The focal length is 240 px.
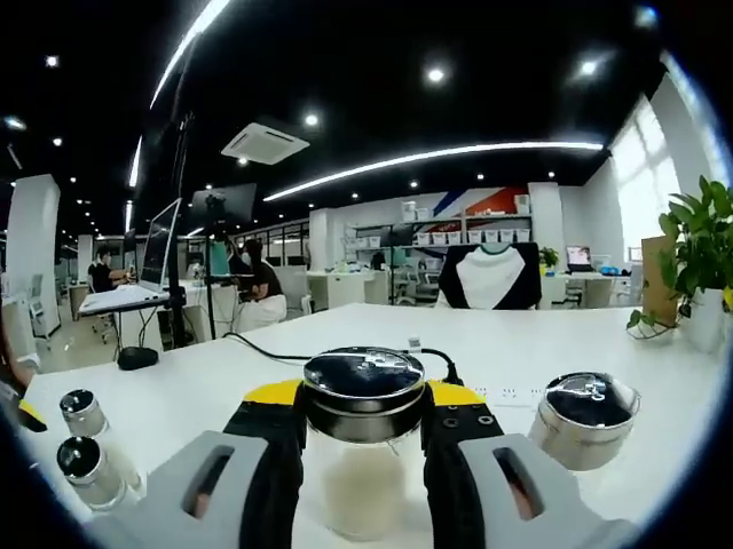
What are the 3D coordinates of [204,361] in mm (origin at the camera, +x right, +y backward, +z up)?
(-307, -368, -169)

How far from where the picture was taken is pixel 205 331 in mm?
1572

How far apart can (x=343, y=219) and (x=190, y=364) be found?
5693 mm

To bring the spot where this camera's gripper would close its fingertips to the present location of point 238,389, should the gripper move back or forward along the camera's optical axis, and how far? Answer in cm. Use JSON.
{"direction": "forward", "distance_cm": 16.5}

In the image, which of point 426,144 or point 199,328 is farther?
point 426,144

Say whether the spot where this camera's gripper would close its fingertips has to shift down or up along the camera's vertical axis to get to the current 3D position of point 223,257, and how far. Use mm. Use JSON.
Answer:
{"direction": "up", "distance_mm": 174}

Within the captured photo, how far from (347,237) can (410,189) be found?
1.876 metres

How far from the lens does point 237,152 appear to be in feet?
8.578

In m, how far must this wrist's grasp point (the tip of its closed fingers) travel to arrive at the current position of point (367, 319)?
0.627

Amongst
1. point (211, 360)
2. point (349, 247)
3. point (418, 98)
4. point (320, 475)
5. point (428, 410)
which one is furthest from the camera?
point (349, 247)

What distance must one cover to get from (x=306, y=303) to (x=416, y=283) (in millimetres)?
2869

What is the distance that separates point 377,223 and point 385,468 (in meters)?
5.561

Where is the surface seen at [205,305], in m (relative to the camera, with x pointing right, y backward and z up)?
(-1.251, -1.602, -0.250)

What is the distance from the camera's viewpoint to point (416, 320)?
70.8cm

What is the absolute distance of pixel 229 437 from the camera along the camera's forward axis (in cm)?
5.1

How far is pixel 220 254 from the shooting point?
1523 millimetres

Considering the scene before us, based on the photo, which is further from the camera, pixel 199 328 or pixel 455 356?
pixel 199 328

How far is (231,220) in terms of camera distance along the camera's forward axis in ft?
5.154

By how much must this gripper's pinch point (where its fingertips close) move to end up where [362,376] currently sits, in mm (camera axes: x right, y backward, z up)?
(-12, 34, 13)

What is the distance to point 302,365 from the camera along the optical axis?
40.0 centimetres

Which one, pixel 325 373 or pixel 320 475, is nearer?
pixel 325 373

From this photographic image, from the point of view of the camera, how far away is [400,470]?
0.155 meters

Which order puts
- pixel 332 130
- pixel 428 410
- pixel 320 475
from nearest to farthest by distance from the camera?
pixel 428 410, pixel 320 475, pixel 332 130

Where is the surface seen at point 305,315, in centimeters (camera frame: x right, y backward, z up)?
(-56.7, -225.2, -39.1)

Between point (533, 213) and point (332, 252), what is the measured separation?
448.6cm

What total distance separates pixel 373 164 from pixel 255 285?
8.921ft

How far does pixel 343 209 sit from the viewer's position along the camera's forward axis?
584.0cm
